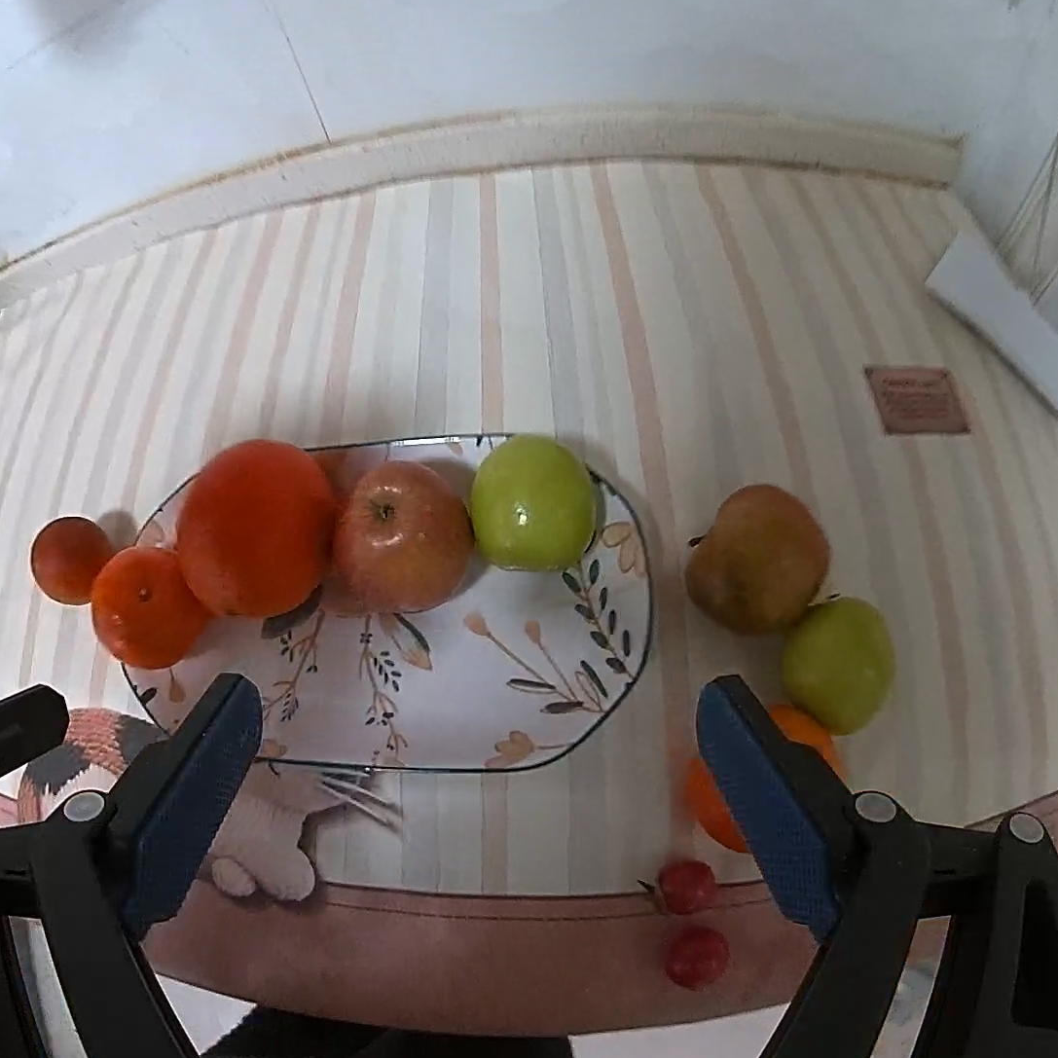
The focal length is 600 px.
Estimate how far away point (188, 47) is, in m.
0.287
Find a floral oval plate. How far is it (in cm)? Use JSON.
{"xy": [482, 694], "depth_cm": 26.5}
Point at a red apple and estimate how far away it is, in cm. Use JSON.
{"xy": [401, 535], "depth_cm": 23.7}
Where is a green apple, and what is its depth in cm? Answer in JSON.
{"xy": [532, 504], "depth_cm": 24.2}
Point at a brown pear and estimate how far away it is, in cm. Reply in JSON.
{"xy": [756, 558], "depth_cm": 22.1}
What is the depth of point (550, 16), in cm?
29.4
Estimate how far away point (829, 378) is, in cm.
30.6
